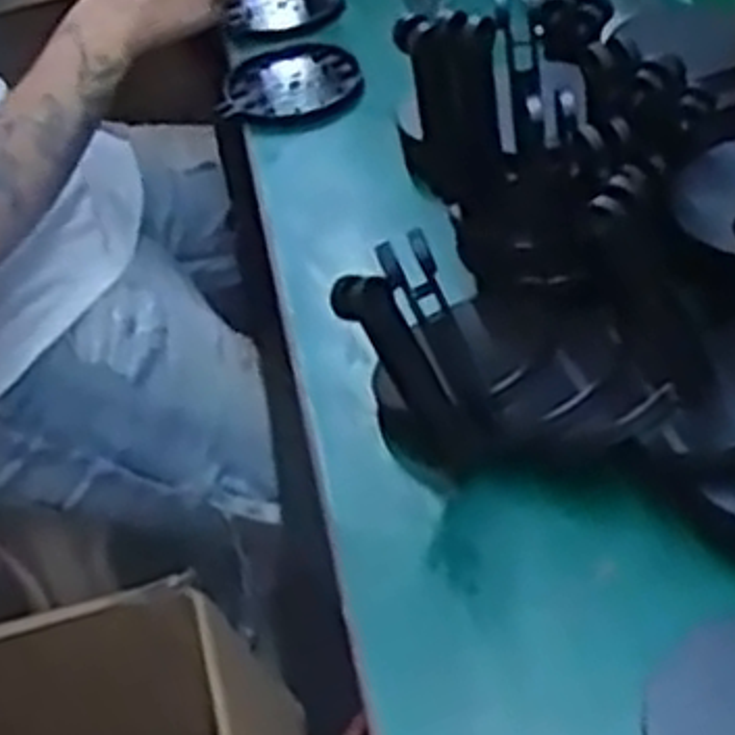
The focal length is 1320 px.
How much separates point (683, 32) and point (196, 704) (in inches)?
24.94

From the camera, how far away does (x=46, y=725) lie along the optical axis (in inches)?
42.43

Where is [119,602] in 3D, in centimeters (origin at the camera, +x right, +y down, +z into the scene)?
(-19.2, 18.0, 105.5)

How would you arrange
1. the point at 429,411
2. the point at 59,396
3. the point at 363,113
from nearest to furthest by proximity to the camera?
the point at 429,411
the point at 363,113
the point at 59,396

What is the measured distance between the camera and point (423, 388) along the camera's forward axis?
639mm

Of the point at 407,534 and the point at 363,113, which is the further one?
the point at 363,113

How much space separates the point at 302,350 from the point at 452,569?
0.592 ft

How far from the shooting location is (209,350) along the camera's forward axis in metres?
1.071

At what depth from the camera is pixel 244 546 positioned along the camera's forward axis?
115.2cm

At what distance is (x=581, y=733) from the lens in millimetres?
572

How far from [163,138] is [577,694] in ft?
2.763

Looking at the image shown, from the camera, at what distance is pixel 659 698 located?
1.837ft

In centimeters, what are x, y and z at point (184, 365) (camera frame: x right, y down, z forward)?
(-14.6, -0.3, 106.4)

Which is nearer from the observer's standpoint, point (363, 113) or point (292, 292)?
point (292, 292)

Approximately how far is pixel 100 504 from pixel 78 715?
16.2 centimetres

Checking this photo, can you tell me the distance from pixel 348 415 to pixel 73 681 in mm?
470

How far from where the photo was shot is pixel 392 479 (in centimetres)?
68.5

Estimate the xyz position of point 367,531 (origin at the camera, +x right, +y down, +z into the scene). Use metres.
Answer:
(0.000, 0.081, 0.678)

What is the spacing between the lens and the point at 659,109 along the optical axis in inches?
26.09

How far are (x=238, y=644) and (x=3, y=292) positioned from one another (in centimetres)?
33.3

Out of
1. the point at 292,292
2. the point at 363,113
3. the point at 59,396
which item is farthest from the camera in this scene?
the point at 59,396

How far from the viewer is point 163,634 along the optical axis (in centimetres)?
106.3

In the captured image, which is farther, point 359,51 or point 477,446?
point 359,51
